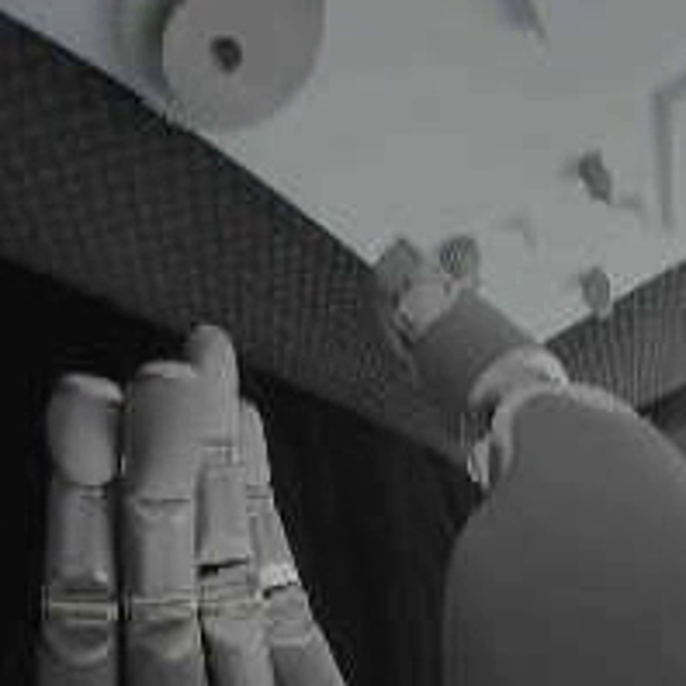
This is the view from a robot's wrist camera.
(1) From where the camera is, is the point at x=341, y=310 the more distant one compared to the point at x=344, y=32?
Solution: yes
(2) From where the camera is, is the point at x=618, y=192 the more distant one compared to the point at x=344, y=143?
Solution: yes
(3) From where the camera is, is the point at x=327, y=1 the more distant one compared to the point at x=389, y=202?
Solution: no
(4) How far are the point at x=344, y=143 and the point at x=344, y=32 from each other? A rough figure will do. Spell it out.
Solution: four centimetres
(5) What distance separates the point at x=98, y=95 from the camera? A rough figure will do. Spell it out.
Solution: fifteen centimetres
